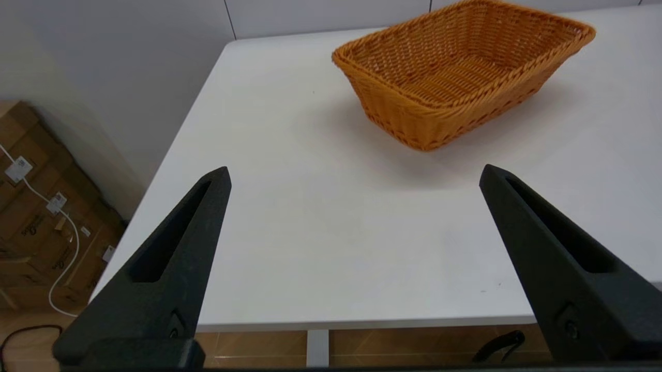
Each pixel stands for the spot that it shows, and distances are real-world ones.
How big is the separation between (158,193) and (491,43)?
525 mm

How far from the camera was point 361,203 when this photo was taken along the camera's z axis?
0.362 metres

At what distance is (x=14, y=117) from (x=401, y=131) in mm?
931

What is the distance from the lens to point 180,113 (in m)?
0.809

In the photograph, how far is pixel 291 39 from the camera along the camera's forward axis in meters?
0.664

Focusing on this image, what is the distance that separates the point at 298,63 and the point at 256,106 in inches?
5.56

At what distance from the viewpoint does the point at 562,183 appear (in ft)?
1.180

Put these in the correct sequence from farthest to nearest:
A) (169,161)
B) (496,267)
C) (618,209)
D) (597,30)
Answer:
1. (597,30)
2. (169,161)
3. (618,209)
4. (496,267)

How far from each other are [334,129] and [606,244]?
1.051ft

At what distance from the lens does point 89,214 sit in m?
1.010

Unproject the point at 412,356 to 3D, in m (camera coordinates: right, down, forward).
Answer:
(0.206, 0.447, 0.891)

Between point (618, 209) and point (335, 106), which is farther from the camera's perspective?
point (335, 106)

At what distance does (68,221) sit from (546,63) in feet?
3.812

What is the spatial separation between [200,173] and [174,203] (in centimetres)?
5.1

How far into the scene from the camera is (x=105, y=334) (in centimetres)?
6.2

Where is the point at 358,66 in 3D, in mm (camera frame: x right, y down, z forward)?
(25, -143, 384)

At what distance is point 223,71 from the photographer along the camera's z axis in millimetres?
588

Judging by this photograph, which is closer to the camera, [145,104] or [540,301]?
[540,301]

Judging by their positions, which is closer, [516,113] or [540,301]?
[540,301]

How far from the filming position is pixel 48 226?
87.4cm

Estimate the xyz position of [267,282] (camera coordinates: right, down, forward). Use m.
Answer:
(-0.062, 0.084, 0.303)

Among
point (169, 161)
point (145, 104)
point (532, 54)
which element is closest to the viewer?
point (169, 161)

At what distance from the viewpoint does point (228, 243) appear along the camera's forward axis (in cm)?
33.6
